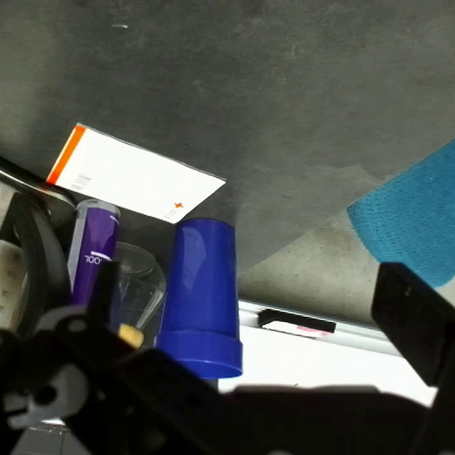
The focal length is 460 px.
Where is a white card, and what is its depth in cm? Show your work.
Pixel: (138, 173)
Edge pixels: (60, 151), (198, 205)
Span in the image = sqrt((198 - 60)^2 + (205 - 151)^2) = 148 px
True span ≈ 14.3 cm
Depth = focal length * true span / span in the image = 460 * 14.3 / 148 = 44.4 cm
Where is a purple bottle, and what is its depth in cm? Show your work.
Pixel: (96, 247)
Edge pixels: (70, 249), (113, 257)
Span in the image = sqrt((113 - 70)^2 + (257 - 249)^2) = 44 px
True span ≈ 4.2 cm
Depth = focal length * true span / span in the image = 460 * 4.2 / 44 = 43.9 cm
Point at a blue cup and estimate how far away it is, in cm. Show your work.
Pixel: (201, 284)
Edge pixels: (164, 302), (237, 297)
Span in the image = sqrt((237 - 164)^2 + (302 - 297)^2) = 73 px
True span ≈ 7.1 cm
Depth = focal length * true span / span in the image = 460 * 7.1 / 73 = 44.7 cm
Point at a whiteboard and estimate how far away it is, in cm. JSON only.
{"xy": [296, 361], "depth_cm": 83.0}
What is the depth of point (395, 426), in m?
0.085
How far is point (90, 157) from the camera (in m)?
0.405
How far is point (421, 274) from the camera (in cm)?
73.1
